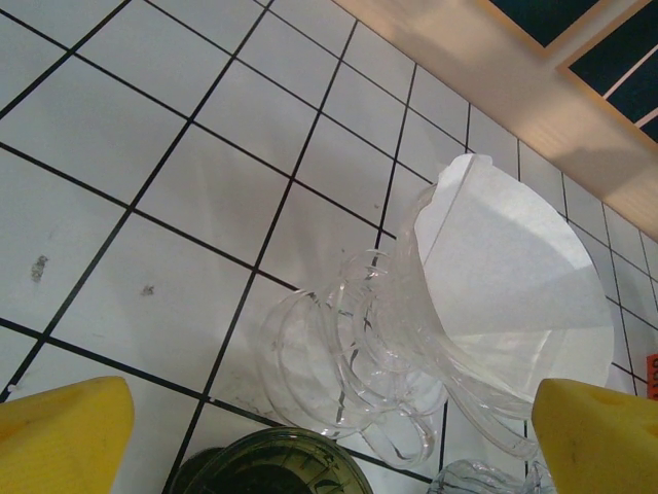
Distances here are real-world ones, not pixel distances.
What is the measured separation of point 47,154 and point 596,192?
754mm

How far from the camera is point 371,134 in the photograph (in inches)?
17.82

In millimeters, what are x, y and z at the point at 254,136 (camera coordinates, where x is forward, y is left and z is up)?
(370, 66, 103)

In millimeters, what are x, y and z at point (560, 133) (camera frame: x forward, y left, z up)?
(600, -348, 173)

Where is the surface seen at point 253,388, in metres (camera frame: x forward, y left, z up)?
(0.279, 0.051, -0.096)

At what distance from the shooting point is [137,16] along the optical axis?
360 mm

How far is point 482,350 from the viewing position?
199mm

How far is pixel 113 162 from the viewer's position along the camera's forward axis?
0.969 ft

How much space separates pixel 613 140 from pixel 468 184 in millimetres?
558

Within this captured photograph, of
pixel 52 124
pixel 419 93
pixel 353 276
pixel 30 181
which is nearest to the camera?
pixel 30 181

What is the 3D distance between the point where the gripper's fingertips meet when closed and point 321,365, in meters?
0.22

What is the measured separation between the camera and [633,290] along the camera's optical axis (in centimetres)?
60.6

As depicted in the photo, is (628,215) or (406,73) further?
(628,215)

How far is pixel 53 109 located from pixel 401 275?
0.938 ft

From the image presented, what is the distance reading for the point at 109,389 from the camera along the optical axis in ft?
0.28

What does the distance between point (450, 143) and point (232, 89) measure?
0.940ft

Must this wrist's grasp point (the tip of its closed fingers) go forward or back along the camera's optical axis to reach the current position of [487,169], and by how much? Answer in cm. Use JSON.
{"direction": "forward", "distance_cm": 8.5}

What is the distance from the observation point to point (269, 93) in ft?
1.32

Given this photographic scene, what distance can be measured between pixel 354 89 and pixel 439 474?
1.307 ft

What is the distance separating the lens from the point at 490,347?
0.20 meters

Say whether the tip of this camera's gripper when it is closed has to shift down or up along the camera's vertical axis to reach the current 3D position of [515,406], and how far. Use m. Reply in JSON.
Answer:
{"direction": "down", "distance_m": 0.025}

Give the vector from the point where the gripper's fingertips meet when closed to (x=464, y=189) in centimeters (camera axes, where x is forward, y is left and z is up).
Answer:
(9.0, -6.1, 6.1)

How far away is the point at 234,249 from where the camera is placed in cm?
31.5

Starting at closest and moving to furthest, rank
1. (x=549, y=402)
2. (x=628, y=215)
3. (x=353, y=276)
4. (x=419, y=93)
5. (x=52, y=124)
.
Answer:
(x=549, y=402) → (x=52, y=124) → (x=353, y=276) → (x=419, y=93) → (x=628, y=215)

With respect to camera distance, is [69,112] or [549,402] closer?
[549,402]

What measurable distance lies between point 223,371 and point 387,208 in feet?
0.76

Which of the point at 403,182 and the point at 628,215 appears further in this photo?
the point at 628,215
